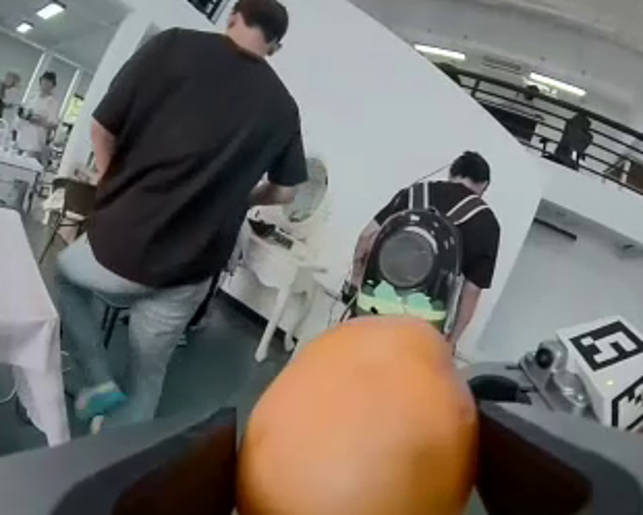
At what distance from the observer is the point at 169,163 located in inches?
27.97

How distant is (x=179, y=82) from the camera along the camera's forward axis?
67.8cm

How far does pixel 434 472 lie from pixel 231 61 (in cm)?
89.8

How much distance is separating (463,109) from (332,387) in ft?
8.440

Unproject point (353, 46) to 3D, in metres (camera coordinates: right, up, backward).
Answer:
(0.243, 1.856, -2.443)

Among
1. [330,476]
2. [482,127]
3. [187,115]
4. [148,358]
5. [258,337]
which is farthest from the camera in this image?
[258,337]

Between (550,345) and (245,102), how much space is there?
80.8cm

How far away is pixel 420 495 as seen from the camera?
59 millimetres

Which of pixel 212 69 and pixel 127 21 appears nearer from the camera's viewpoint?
pixel 212 69

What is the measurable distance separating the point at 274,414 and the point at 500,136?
2519 mm

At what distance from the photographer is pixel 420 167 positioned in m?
2.245

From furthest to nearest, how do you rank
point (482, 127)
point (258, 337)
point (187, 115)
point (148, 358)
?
point (258, 337) > point (482, 127) > point (148, 358) > point (187, 115)

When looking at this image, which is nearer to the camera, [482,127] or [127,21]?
[482,127]

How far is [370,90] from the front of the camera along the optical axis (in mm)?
2388

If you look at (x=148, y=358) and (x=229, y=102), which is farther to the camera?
(x=148, y=358)

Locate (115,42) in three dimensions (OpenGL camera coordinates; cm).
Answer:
(-222.0, 221.8, -265.1)

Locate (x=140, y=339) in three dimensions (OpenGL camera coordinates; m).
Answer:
(-0.565, -0.251, -0.904)

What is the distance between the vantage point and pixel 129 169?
2.365 ft

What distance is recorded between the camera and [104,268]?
78.7 cm

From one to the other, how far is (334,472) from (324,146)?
265.3 centimetres

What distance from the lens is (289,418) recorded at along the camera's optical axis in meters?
0.070

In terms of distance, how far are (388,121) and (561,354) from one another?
2.455 m

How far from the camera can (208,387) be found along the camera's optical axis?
167.4cm
